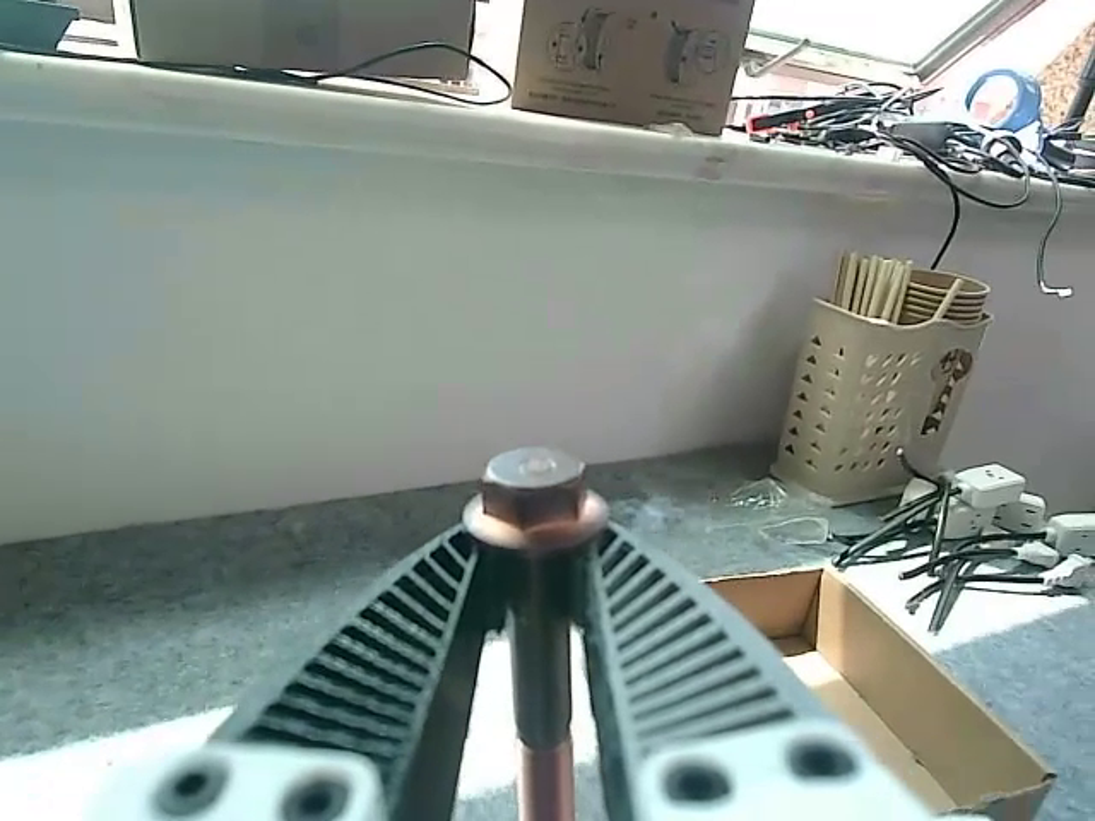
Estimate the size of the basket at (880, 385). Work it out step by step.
Real size ≈ 15.2 cm
Opposite edges: (851, 501), (899, 326)
Size in the image = √((899 − 851)² + (501 − 326)²) = 181 px
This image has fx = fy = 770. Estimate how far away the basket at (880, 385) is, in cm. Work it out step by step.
Distance from the camera = focal length × real size ÷ size in the image = 770 × 15.2 ÷ 181 = 64.7 cm
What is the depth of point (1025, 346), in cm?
83.8
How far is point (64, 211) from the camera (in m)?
0.403
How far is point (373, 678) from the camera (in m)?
0.090
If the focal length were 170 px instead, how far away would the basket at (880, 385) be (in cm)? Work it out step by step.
Distance from the camera = focal length × real size ÷ size in the image = 170 × 15.2 ÷ 181 = 14.3 cm
